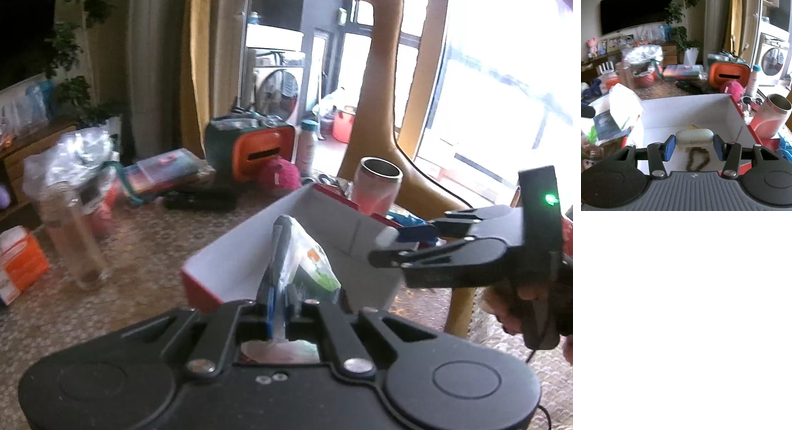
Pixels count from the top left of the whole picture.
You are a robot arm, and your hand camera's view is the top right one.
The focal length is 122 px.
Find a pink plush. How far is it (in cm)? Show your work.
Pixel: (732, 88)
Endpoints: (723, 83), (742, 95)
Apparent span = √((742 − 723)² + (95 − 83)²) = 22 px
True span ≈ 9.0 cm
Distance from the camera = focal length × true span / apparent span = 122 × 9.0 / 22 = 49.9 cm
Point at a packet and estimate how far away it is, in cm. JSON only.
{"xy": [614, 112], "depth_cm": 13.9}
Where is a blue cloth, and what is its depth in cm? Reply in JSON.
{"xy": [786, 149], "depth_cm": 24.7}
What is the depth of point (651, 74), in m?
0.56
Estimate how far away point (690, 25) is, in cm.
149.5
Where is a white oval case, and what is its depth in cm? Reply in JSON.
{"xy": [695, 137], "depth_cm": 13.7}
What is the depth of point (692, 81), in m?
0.59
